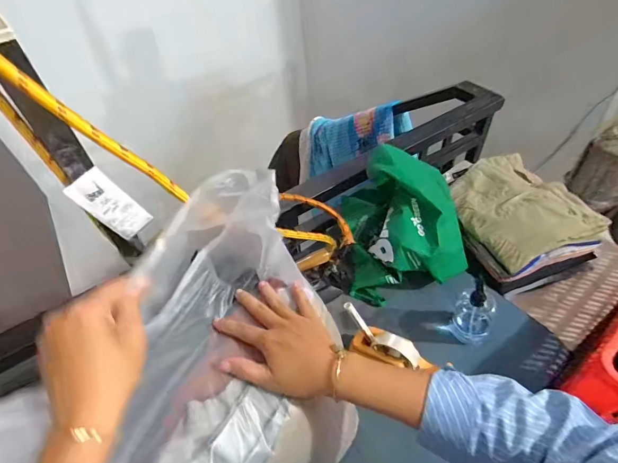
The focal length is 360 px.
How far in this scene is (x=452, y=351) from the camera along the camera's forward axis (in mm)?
775

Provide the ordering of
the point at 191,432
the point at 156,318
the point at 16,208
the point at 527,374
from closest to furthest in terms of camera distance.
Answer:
the point at 191,432
the point at 156,318
the point at 527,374
the point at 16,208

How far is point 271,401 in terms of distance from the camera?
1.247ft

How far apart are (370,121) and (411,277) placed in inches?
42.90

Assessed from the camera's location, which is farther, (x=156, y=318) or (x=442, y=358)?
(x=442, y=358)

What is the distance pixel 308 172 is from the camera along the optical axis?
7.510 feet

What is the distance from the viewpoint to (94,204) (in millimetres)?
533

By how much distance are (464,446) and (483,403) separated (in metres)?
0.041

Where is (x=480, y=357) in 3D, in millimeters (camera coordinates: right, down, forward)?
(357, 262, 750)

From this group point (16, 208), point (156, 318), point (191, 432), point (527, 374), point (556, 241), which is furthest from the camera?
point (16, 208)

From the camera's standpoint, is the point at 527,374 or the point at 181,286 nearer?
the point at 181,286

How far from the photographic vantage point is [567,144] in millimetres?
1885

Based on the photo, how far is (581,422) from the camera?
0.311 metres

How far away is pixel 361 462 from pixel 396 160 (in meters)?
0.590

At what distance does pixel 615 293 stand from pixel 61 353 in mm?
1106

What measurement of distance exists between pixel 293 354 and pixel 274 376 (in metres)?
0.029

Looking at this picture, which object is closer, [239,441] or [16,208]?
[239,441]

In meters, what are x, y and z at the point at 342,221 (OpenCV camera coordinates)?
(0.079, -0.024, 0.843)

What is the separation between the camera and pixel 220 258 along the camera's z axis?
0.459 meters

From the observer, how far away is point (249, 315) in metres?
0.444

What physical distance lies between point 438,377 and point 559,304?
27.35 inches

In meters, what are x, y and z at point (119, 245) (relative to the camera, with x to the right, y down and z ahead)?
(-0.320, 0.023, 0.608)

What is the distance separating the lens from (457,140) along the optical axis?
1.311 m
